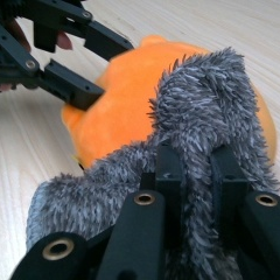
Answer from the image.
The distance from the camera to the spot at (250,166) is 9.1 cm.
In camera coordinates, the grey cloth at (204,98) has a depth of 9.3 cm.
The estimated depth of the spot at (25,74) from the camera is 16.0 cm.
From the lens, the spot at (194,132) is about 8.8 cm away.
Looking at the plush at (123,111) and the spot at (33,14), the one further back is the spot at (33,14).
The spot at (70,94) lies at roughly 17.3 cm from the camera.
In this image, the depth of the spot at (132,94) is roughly 13.8 cm.
